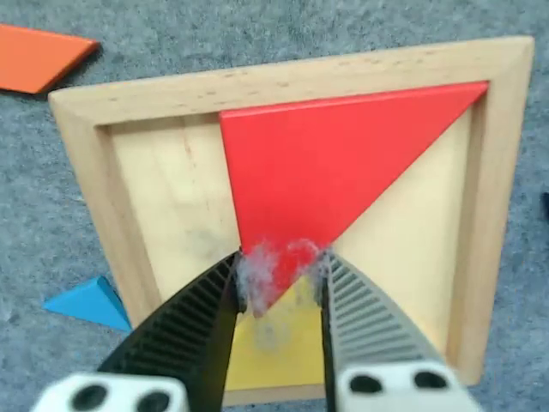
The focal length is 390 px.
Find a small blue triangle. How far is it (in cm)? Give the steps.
Position in the image: (94, 302)
Edge pixels: (86, 320), (97, 276)
Apparent span = sqrt((97 - 86)**2 + (320 - 276)**2) = 45 px
True span ~ 2.4 cm
Depth = focal length * true span / apparent span = 390 * 2.4 / 45 = 20.8 cm
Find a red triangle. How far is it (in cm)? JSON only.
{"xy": [310, 163], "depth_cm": 12.8}
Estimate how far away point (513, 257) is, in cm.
19.8
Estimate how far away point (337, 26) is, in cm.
16.8
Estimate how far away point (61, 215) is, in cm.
19.3
